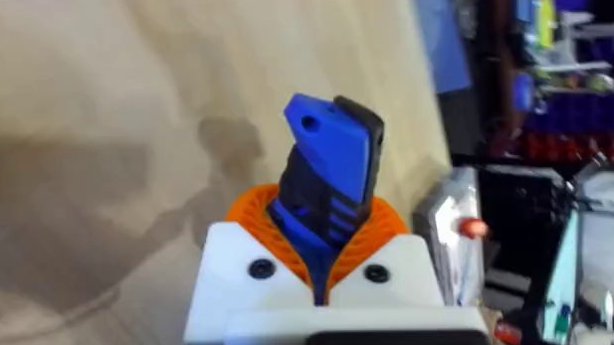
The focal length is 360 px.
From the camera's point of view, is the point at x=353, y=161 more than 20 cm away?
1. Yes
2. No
2
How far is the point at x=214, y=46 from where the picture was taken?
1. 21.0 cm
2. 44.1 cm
1
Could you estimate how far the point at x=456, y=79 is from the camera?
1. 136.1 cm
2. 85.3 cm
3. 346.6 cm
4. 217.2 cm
1
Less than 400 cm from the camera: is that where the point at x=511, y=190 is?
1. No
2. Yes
2
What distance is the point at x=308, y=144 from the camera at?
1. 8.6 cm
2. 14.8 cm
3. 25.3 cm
2
